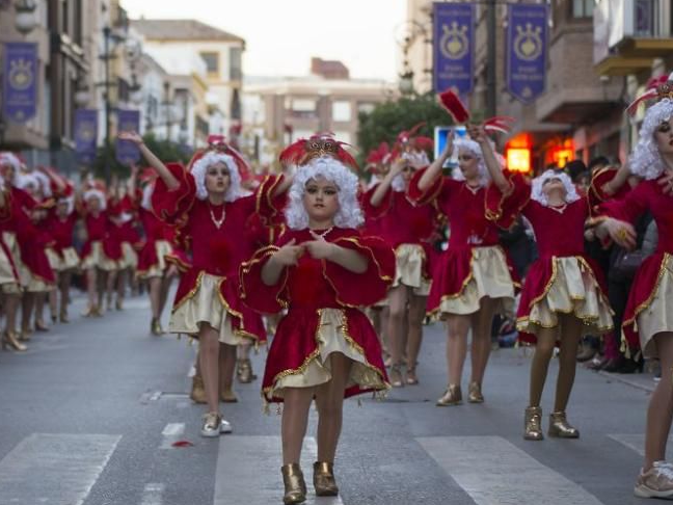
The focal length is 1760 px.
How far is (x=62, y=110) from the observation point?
218 ft

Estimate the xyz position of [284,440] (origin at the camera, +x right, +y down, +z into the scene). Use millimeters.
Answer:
(-256, 913, 8558)

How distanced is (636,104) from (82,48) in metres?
66.7

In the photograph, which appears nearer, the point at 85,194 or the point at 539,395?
the point at 539,395

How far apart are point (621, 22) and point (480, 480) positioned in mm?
21496

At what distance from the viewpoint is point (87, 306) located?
29.3 metres

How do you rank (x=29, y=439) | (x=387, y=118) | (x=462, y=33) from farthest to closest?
1. (x=387, y=118)
2. (x=462, y=33)
3. (x=29, y=439)

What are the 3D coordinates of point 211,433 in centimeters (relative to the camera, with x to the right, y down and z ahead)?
(-80, 116, 1123)

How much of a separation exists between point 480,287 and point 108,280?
17.6 m

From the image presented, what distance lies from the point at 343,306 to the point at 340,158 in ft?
2.88

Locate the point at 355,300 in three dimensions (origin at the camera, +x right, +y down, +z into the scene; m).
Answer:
(0.09, 0.24, 8.60)

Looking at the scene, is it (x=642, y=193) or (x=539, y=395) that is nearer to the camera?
(x=642, y=193)

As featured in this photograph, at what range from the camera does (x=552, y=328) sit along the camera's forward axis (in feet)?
36.8

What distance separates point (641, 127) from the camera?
8987mm

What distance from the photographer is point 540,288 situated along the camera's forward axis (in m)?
11.2

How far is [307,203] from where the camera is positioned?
28.7ft

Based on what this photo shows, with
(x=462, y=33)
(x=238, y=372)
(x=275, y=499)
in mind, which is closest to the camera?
(x=275, y=499)

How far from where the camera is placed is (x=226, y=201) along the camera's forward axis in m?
12.2

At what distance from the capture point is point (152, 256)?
76.1ft

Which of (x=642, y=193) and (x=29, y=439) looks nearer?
(x=642, y=193)

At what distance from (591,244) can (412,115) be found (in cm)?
3843

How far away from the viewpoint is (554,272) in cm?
1125

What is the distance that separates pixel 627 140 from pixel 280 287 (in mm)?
24331
